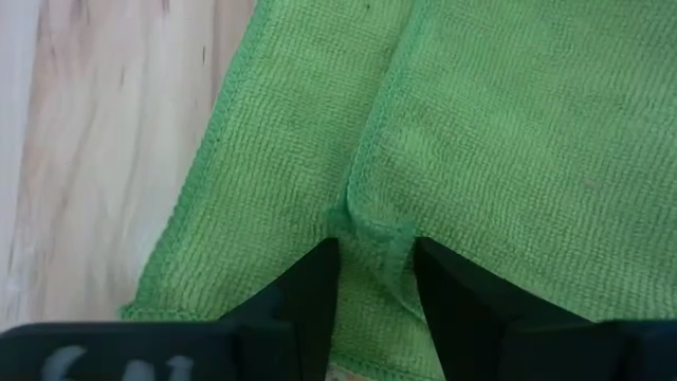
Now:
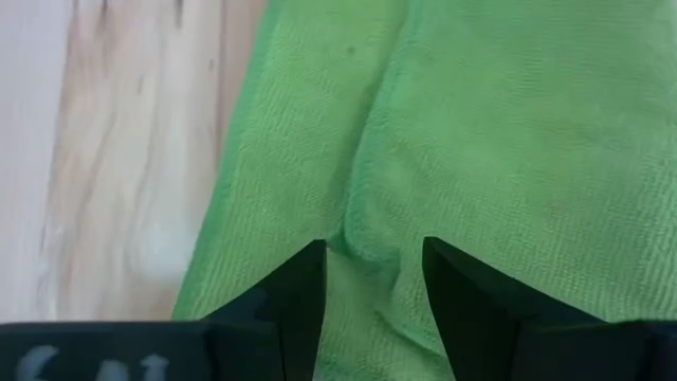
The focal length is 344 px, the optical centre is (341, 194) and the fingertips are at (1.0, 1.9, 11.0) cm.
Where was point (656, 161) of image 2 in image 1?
out of view
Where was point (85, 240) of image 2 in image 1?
[61, 255]
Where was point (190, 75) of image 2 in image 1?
[181, 62]
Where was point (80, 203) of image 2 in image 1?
[56, 213]
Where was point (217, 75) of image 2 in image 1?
[210, 61]
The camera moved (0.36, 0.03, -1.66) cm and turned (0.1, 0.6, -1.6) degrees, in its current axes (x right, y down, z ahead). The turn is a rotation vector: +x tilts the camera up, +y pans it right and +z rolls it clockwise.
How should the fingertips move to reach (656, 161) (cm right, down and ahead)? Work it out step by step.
In image 1: out of view, so can't triangulate
Depth ~ 12.5 cm
Right of the camera ~ 11.6 cm
Down from the camera ~ -1.2 cm
From the fingertips = (right, down, depth) - fingertips = (11.6, -1.2, 12.5) - (1.0, 1.9, 11.0) = (10.6, -3.1, 1.5) cm
Is that point where the fingertips would close? no
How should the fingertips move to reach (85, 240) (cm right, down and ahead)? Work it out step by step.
In image 1: (61, 255)
Lens distortion: small
Corrected for the turn = (61, 255) rotated by (-0.1, -0.6, 1.6) degrees = (53, 248)
Disparity in x = 53 - 85 = -32 px
Pixels from centre = 53 - 341 = -288 px
Depth = (focal length * move right - pixels from centre * move ahead) / disparity = (344 * 0.36 - (-288) * (-1.66)) / (-32) = (123.84 - 478.08) / (-32) = -354.24 / (-32) = 11.1 cm
Right of the camera = (x - centre x) * depth / focal length = (85 - 341) * 11.1 / 344 = -8.3 cm
Down from the camera = (y - centre y) * depth / focal length = (240 - 194) * 11.1 / 344 = 1.5 cm
From the fingertips = (right, down, depth) - fingertips = (-8.3, 1.5, 11.1) - (1.0, 1.9, 11.0) = (-9.3, -0.4, 0.1) cm
Is that point where the fingertips would close? no
